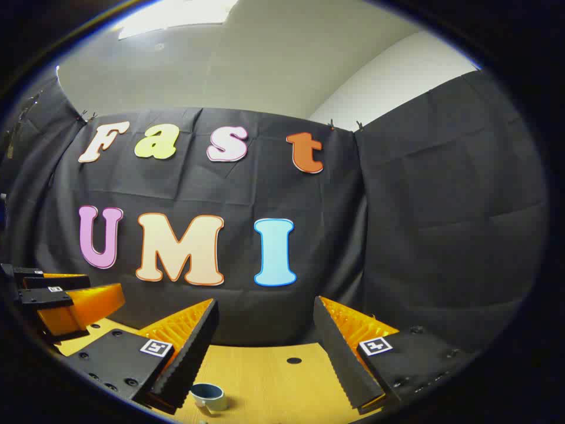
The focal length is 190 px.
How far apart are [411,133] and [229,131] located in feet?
3.218

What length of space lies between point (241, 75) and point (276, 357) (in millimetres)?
2448

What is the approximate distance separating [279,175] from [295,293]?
0.617m

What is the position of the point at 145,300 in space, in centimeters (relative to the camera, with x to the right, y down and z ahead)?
(-56.2, 41.8, 54.4)

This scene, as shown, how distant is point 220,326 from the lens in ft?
1.969

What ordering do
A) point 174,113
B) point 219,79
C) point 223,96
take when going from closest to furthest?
point 174,113 < point 219,79 < point 223,96

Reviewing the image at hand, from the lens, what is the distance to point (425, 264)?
1.826 feet

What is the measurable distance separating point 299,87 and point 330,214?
1.832 meters

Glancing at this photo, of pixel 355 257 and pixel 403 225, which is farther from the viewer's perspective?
pixel 355 257

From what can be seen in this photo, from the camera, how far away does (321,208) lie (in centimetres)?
89.6

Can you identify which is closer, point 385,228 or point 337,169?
point 385,228

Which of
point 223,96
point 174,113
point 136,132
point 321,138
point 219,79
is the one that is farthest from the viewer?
point 223,96

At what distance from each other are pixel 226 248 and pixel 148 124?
2.785ft

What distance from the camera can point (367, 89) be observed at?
1.220 m

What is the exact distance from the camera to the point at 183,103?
1.512 metres

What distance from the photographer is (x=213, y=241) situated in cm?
70.8

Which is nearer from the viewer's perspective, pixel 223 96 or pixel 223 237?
pixel 223 237

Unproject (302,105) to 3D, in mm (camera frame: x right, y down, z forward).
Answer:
(277, -1533, 2038)

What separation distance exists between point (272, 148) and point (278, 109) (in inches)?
61.49

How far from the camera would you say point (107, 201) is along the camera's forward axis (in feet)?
1.794

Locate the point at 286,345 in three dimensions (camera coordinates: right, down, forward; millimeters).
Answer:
(35, 676, 640)

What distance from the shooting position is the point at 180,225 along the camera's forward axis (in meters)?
0.683

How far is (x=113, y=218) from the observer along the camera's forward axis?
54.7 centimetres
